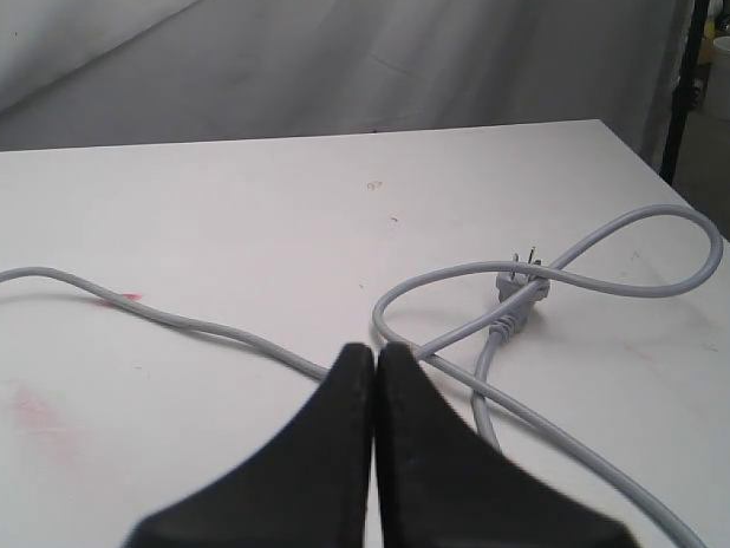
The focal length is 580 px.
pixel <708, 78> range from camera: 94.1 inches
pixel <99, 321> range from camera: 16.1 inches
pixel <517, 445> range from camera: 12.5 inches
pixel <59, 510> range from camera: 11.6 inches
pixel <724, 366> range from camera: 14.1 inches
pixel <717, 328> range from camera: 15.2 inches
